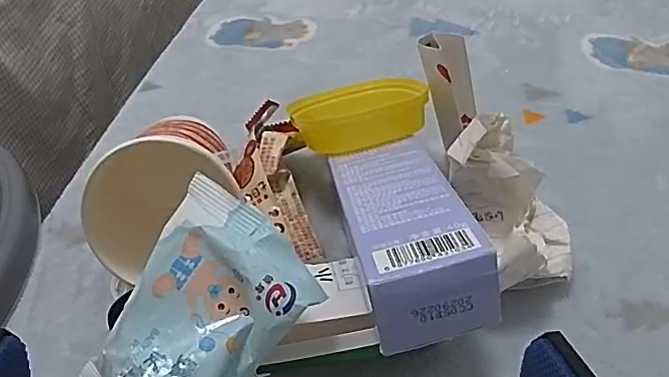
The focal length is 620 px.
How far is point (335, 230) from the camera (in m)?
0.311
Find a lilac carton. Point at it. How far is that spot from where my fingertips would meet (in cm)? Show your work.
Where the fingertips would meet: at (281, 333), depth ≈ 12.9 cm
Lilac carton: at (428, 263), depth ≈ 19.1 cm
Forward = object depth − fingertip depth = 19.1 − 12.9 = 6.2 cm
Right of the fingertips ≈ 4.7 cm
Down from the fingertips ≈ -0.5 cm
Distance = √(forward² + right² + down²) = √(6.2² + 4.7² + (-0.5)²) = 7.8 cm
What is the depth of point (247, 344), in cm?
21.3
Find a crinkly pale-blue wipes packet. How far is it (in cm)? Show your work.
Position in the image: (222, 290)
Edge pixels: (131, 295), (253, 372)
Size in the image = √((253 − 131)² + (372 − 295)²) = 144 px
Physical size ≈ 5.3 cm
Depth = focal length × physical size / size in the image = 620 × 5.3 / 144 = 22.8 cm
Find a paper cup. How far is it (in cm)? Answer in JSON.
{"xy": [138, 181], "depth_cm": 25.6}
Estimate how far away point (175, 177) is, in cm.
25.6
